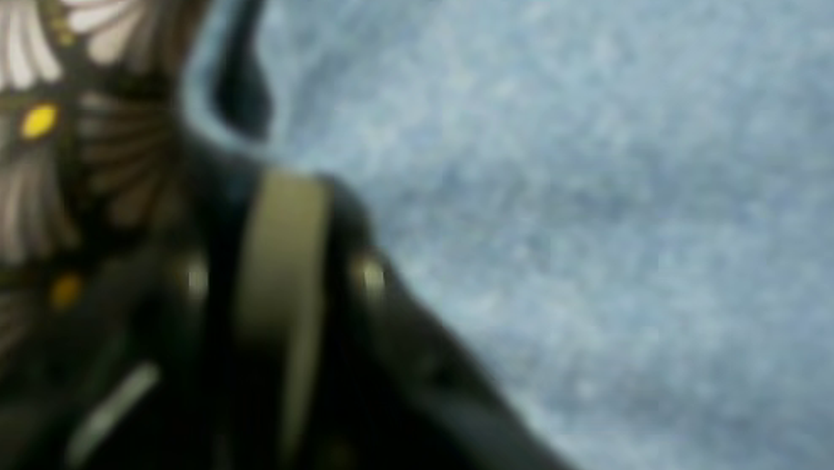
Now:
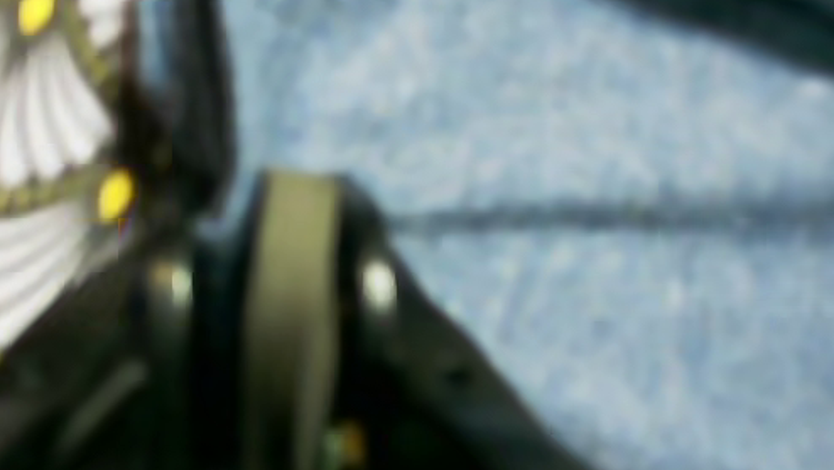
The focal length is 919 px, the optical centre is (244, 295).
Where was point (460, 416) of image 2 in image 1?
on the gripper
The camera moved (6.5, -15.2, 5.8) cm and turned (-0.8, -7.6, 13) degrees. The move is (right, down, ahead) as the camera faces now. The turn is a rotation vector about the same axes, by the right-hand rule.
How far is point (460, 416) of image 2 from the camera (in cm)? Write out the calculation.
Match in image 1: it moves with the camera, so can't triangulate
Depth: about 7.8 cm
